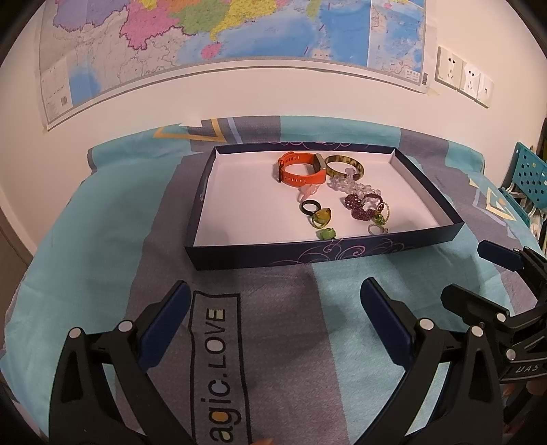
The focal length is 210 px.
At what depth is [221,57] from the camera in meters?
0.269

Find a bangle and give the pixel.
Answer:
(343, 167)

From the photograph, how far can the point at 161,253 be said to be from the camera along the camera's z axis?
18.4cm

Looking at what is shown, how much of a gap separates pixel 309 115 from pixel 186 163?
23.6 cm

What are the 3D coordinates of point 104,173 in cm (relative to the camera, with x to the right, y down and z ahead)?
(-34.6, -9.8, 31.4)

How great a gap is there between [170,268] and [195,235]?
0.134ft

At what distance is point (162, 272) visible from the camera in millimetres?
169

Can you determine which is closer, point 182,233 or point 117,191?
point 182,233

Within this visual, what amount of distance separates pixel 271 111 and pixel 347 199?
228 mm

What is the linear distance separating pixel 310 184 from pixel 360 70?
0.265 meters

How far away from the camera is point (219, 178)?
27.2 centimetres

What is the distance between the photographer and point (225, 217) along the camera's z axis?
8.58 inches

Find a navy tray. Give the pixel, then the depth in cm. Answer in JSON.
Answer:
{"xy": [342, 255], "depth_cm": 17.8}

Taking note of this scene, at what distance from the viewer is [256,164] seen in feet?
0.972

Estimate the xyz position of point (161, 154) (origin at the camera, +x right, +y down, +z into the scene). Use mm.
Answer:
(-221, -129, 351)

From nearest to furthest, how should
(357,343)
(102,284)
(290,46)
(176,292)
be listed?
(176,292) < (357,343) < (102,284) < (290,46)

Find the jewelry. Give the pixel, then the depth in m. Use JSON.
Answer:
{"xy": [354, 202], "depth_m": 0.232}

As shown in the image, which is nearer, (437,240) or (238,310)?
(238,310)

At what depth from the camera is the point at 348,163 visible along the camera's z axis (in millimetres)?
310

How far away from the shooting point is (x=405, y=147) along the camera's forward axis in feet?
1.225
